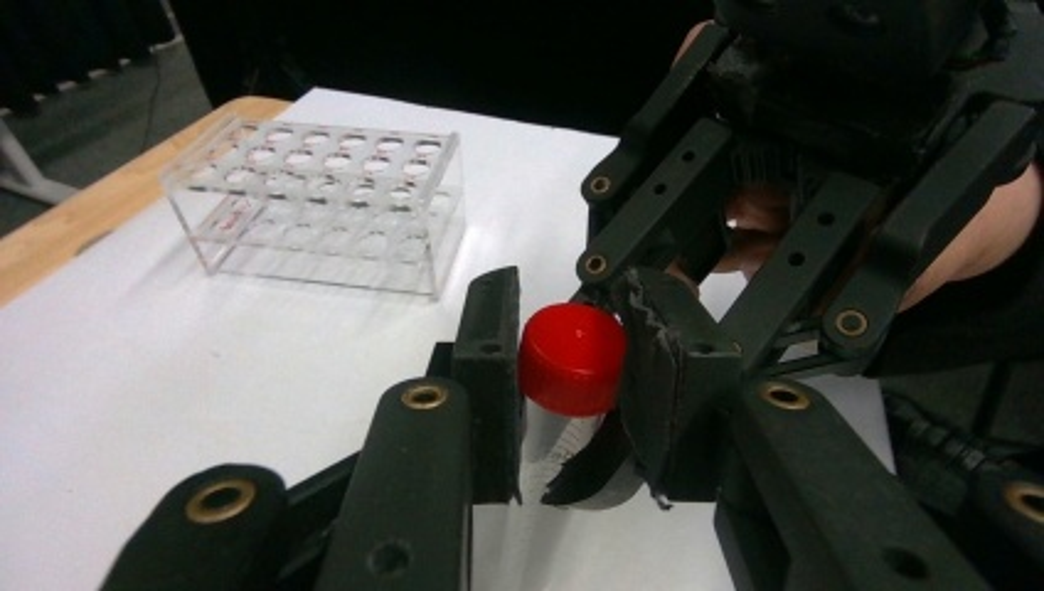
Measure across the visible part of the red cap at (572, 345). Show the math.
Actual span ≈ 2.0 cm
Edges: (572, 304), (572, 414)
Span in pixels = 414 − 304 = 110 px
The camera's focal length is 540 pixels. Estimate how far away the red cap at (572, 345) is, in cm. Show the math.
Depth = focal length × actual span ÷ span in pixels = 540 × 2.0 ÷ 110 = 9.8 cm
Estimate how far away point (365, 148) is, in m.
0.324
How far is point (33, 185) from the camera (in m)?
1.409
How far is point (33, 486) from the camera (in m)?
0.243
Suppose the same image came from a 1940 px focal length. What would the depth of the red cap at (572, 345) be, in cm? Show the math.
Depth = focal length × actual span ÷ span in pixels = 1940 × 2.0 ÷ 110 = 35.3 cm
